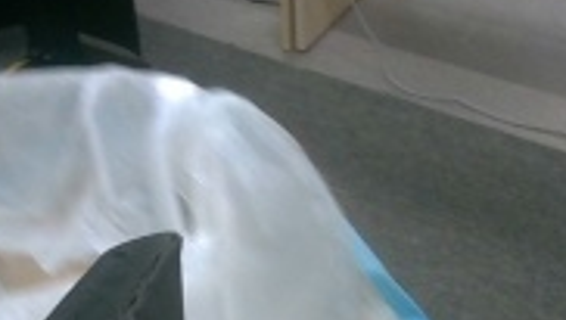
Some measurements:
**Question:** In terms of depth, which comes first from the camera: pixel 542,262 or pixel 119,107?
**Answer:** pixel 119,107

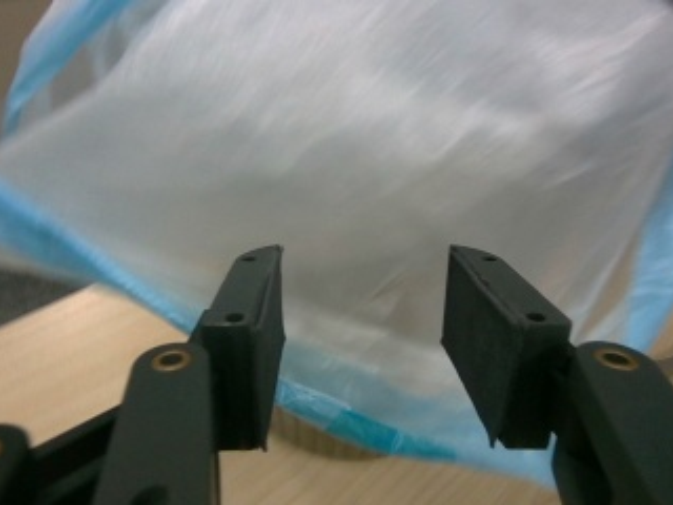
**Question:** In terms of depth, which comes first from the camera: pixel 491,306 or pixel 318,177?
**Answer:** pixel 491,306

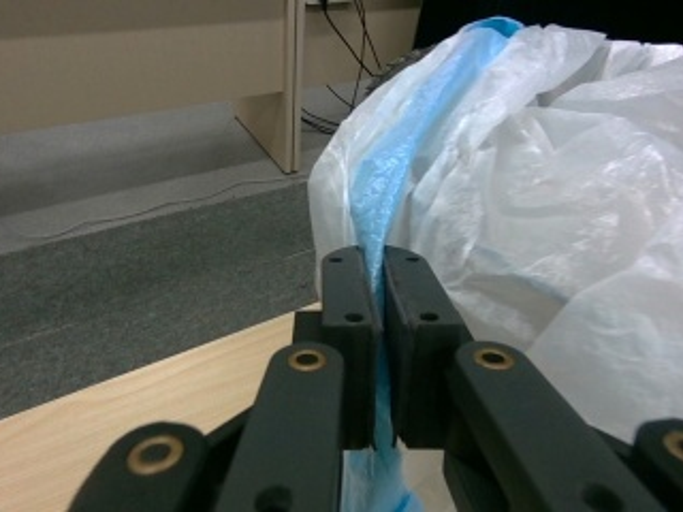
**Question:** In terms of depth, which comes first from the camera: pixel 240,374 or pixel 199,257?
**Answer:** pixel 240,374

